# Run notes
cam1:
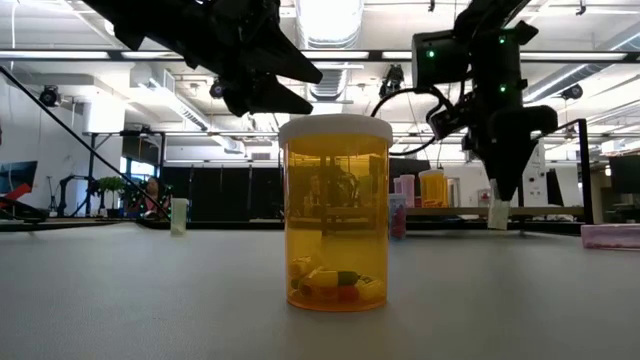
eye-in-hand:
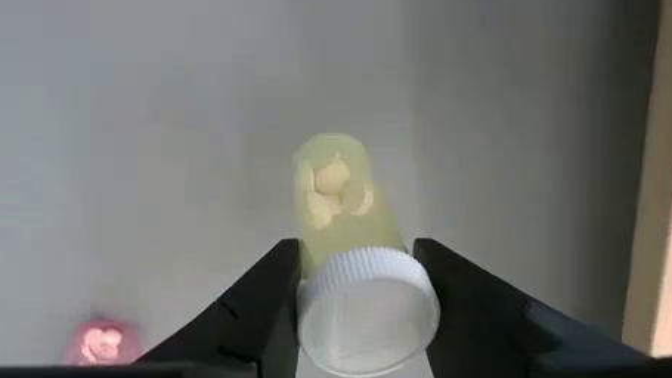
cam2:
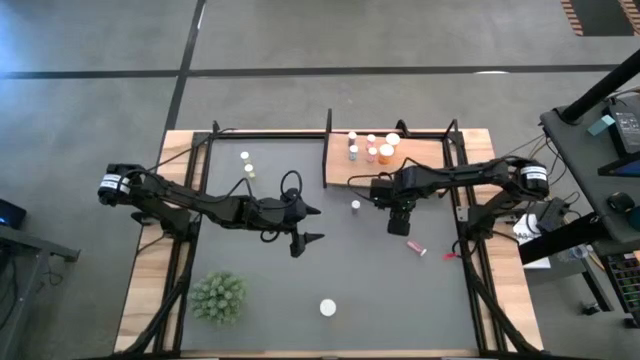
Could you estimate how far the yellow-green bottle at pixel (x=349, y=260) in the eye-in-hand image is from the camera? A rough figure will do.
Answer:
About 86 mm.
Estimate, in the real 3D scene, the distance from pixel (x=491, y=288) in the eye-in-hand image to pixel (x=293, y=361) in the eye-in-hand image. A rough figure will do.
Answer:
About 37 mm, straight-line.
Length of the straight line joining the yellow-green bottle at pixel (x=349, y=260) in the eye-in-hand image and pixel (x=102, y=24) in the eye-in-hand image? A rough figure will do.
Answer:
I get 100 mm.
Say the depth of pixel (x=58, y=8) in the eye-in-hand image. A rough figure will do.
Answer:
Somewhere near 128 mm.
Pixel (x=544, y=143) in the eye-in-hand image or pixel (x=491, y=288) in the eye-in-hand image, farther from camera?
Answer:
Pixel (x=544, y=143) in the eye-in-hand image lies farther out.
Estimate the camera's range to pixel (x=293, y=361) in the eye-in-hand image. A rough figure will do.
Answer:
The camera is 88 mm from pixel (x=293, y=361) in the eye-in-hand image.
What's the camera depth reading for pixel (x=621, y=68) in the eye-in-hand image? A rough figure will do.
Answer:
The camera is 157 mm from pixel (x=621, y=68) in the eye-in-hand image.
